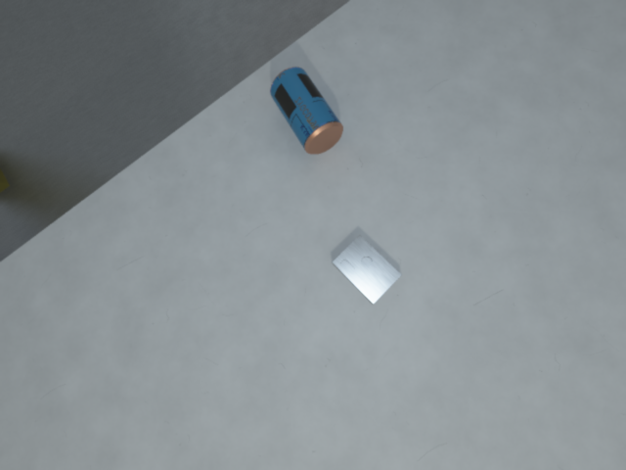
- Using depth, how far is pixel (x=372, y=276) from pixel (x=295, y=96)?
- 28.0 centimetres
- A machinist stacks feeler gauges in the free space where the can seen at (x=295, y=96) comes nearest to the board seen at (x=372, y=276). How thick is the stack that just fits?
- 14.5 centimetres
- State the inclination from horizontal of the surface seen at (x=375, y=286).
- 0°
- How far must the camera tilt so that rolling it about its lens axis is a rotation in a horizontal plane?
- 17°
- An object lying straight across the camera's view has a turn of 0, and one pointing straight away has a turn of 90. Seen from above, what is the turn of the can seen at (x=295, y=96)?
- 61°
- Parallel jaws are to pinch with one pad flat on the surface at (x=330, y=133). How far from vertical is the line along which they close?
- 90°
